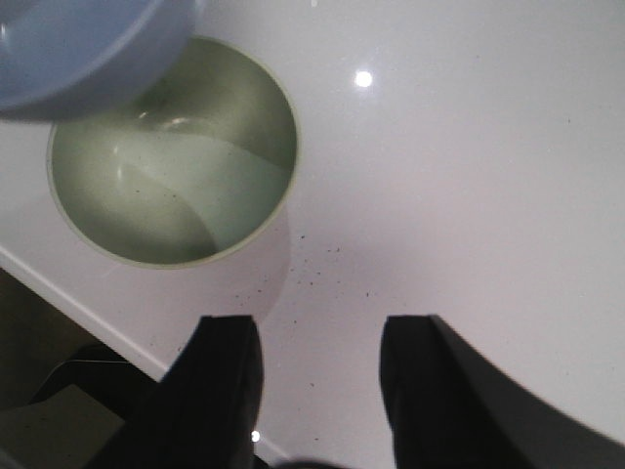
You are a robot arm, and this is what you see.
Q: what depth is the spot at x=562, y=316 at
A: Looks like 29.4 centimetres.
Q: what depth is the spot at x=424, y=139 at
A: Looks like 32.4 centimetres.
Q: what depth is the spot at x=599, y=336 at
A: Looks like 29.1 centimetres.
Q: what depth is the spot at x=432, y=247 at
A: Looks like 30.5 centimetres.
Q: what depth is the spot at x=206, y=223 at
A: Looks like 29.6 centimetres.
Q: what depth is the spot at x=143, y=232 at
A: Looks like 28.3 centimetres.
